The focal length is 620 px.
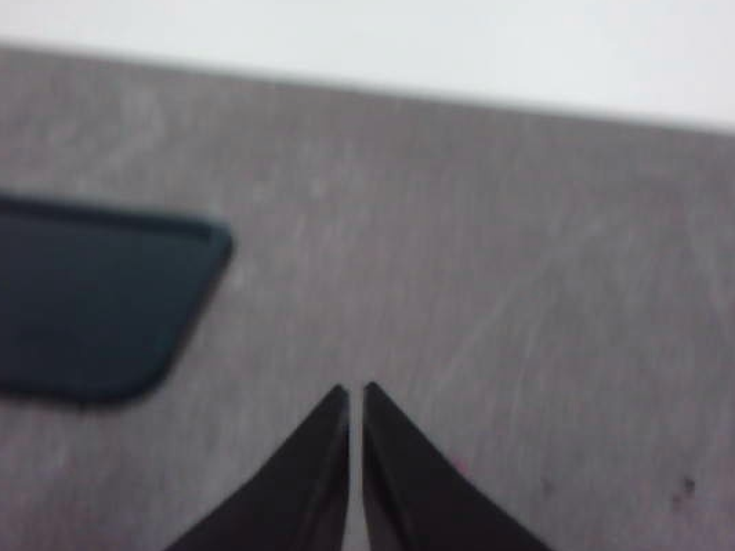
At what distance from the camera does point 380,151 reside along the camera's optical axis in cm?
53.6

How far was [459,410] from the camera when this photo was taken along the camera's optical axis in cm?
29.1

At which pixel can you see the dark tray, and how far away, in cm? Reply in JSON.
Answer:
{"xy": [37, 294], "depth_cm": 32.0}

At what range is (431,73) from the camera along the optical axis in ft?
2.198

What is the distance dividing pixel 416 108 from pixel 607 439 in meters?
0.439

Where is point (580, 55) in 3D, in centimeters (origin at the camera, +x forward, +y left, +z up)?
(64.9, -22.2, 22.9)

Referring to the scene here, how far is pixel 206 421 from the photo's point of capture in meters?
0.268

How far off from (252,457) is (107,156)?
30.6 centimetres

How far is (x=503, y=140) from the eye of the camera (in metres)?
0.594

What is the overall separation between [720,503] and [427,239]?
22.0cm

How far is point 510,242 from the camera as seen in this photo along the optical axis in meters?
0.427

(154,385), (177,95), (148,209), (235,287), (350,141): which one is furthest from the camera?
(177,95)

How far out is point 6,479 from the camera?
23.3cm

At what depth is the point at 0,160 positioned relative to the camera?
442 mm

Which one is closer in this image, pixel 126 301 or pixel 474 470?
pixel 474 470

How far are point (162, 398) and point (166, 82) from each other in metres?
0.446

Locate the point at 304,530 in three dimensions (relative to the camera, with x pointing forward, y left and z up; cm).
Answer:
(7.5, 0.7, -3.0)

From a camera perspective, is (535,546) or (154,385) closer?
(535,546)
